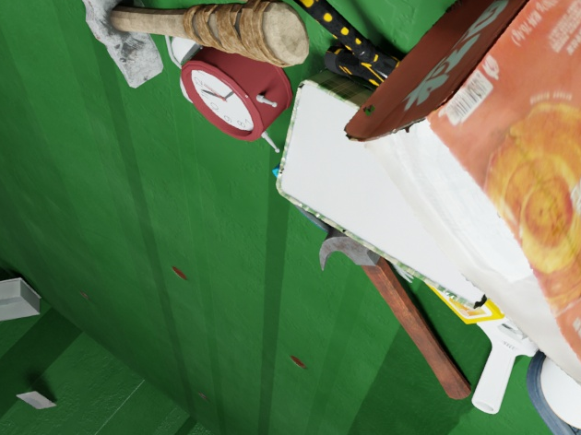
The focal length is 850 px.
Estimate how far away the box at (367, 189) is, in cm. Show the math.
Opposite edges: (333, 75), (466, 306)
Real size across the line of sight: about 20.8 cm
Size in the image = sqrt((466 - 333)^2 + (306 - 75)^2) = 267 px
Depth = focal length * real size / size in the image = 850 * 20.8 / 267 = 66.2 cm
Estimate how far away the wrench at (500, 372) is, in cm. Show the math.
Opposite edges: (497, 320), (497, 413)
Real size across the line of sight: about 9.7 cm
Size in the image = 413 - 320 = 93 px
Depth = focal length * real size / size in the image = 850 * 9.7 / 93 = 88.7 cm
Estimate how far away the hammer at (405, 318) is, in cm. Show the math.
Opposite edges: (322, 243), (471, 392)
Real size across the line of sight: about 22.4 cm
Size in the image = sqrt((471 - 322)^2 + (392 - 243)^2) = 211 px
Depth = focal length * real size / size in the image = 850 * 22.4 / 211 = 90.2 cm
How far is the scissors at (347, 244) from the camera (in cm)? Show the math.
Opposite edges: (296, 207), (414, 279)
Real size across the line of sight: about 14.0 cm
Size in the image = sqrt((414 - 296)^2 + (279 - 207)^2) = 138 px
Depth = focal length * real size / size in the image = 850 * 14.0 / 138 = 86.2 cm
